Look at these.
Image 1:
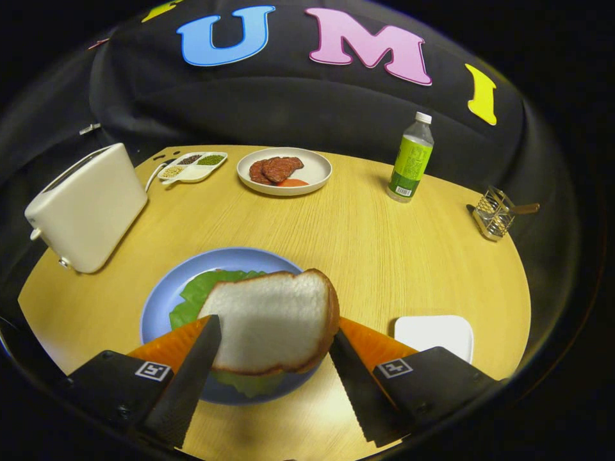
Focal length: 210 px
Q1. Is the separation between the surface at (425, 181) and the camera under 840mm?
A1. Yes.

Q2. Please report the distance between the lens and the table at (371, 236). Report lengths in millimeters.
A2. 331

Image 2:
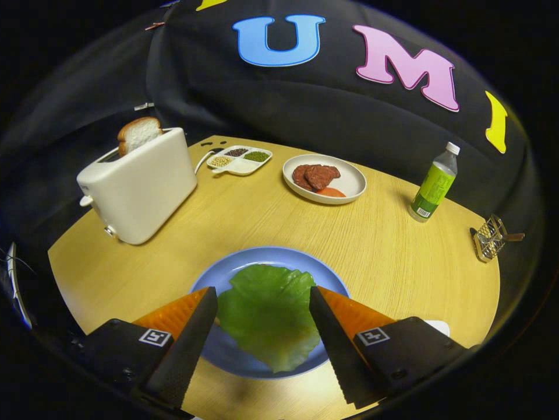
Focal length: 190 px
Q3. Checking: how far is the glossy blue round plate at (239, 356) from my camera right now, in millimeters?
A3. 147

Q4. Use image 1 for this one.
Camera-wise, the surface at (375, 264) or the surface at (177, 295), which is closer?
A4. surface at (177, 295)

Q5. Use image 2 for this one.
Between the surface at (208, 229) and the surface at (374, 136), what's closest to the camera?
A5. surface at (208, 229)

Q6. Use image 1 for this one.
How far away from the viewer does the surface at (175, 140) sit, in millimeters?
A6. 610

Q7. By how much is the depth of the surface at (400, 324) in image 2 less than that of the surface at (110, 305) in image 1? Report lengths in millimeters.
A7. 105

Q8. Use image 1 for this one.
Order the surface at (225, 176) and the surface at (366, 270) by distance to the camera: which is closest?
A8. surface at (366, 270)

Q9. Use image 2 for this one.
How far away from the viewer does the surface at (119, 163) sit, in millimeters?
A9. 188

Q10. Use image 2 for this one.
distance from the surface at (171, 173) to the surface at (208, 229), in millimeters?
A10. 137

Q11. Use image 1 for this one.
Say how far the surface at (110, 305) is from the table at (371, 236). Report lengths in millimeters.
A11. 415

